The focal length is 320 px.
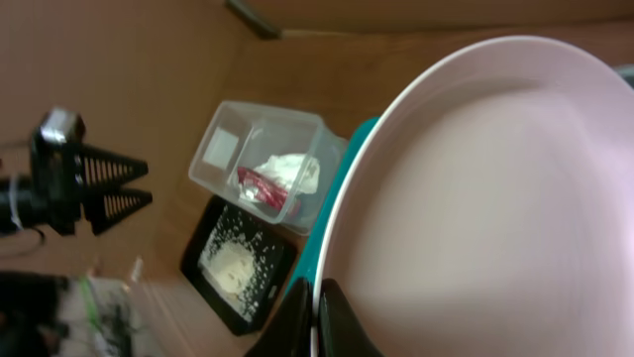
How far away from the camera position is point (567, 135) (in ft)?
0.47

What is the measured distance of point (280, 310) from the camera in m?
0.07

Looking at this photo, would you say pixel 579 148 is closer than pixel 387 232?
No

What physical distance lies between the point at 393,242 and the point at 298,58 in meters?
0.73

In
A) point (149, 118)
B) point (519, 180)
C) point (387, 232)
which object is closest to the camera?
point (387, 232)

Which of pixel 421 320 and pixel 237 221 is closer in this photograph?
pixel 421 320

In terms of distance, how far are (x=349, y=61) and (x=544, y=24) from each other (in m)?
0.33

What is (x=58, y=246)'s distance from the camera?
762 mm

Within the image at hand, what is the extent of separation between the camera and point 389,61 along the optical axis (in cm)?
59.9

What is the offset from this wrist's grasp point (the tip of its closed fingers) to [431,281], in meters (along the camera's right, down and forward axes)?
(0.046, 0.006, 0.031)

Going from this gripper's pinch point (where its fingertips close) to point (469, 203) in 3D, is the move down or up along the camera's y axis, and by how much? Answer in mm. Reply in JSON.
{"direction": "up", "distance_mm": 24}

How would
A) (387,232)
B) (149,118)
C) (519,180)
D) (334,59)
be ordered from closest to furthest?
(387,232)
(519,180)
(334,59)
(149,118)

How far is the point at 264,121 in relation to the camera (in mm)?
685

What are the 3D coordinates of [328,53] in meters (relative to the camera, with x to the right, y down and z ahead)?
(0.031, -0.275, 0.712)

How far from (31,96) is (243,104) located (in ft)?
1.48

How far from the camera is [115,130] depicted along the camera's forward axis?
0.79m

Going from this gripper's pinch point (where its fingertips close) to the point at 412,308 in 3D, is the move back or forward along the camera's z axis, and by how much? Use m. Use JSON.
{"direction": "forward", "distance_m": 0.027}

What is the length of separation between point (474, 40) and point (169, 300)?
2.716 feet

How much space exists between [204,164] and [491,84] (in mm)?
659

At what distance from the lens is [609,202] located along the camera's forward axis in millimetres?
149

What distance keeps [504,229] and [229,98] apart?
2.864ft

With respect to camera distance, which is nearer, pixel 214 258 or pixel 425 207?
pixel 425 207

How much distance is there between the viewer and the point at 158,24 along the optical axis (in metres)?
0.80

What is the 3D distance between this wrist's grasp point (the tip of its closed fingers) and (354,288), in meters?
0.02

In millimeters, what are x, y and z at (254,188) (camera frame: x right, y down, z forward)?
(-117, 23, 626)

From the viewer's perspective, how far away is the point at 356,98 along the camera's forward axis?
618 mm

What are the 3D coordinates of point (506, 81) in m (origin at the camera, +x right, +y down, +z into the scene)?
(0.080, -0.040, 0.133)
